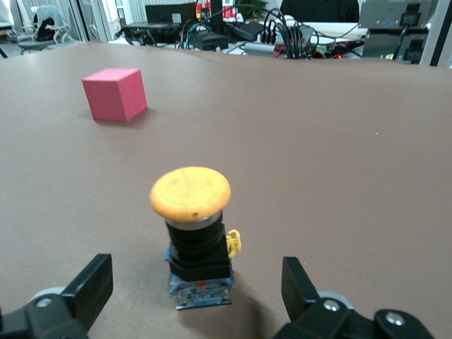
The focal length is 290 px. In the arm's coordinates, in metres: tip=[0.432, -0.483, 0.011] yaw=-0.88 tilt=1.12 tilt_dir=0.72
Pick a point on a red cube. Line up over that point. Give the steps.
Red cube: pixel (113, 89)
Spot straight below the gripper: (197, 272)
Offset right in the picture: about -0.123 m
Offset up in the picture: about 0.273 m
Picture right, in the arm's axes = (cos(yaw), sin(yaw)) = (cos(-0.88), sin(-0.88)) = (0.637, -0.771)
Picture up, in the arm's axes = (-sin(yaw), cos(yaw)) = (0.771, 0.637)
Move = offset right * picture right + offset up * picture up = -0.123 * (0.637, -0.771) + 0.273 * (0.771, 0.637) = (0.132, 0.269) m
Goal = tip + move = (0.432, -0.483) + (0.132, 0.269) = (0.564, -0.214) m
Distance to move = sqrt(0.132^2 + 0.269^2) = 0.300 m
Lined up to begin with (within 0.02 m)? 0.300 >= 0.02, so no
